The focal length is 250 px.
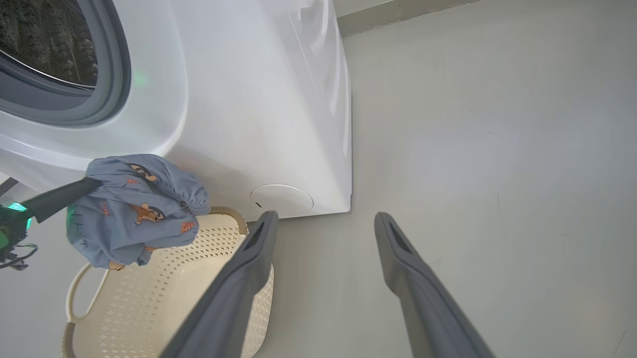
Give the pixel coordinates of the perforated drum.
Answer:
[45, 44]

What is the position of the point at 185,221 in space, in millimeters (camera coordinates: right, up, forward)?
(-161, -53, 290)

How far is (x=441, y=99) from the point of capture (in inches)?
21.14

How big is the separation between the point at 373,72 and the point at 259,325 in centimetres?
65.1

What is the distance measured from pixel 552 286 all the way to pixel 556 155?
0.712ft

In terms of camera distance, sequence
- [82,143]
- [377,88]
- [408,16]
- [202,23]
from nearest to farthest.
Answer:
[202,23] < [82,143] < [377,88] < [408,16]

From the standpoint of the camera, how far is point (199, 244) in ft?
1.49

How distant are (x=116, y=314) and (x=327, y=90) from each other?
495 millimetres

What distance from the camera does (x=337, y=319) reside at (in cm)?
35.0

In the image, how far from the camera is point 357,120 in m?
0.58

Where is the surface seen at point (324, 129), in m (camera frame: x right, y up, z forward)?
(0.007, 0.060, 0.302)

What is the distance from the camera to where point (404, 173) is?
1.507ft

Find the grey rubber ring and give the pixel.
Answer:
(112, 75)

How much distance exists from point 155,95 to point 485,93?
0.59 m

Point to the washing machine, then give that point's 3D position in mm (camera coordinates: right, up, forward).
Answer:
[238, 99], at (-83, 80, 249)

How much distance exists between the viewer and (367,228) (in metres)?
0.42

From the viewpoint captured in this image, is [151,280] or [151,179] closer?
[151,179]

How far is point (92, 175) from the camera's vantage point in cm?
25.6

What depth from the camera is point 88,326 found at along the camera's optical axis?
13.55 inches

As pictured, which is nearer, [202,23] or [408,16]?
[202,23]
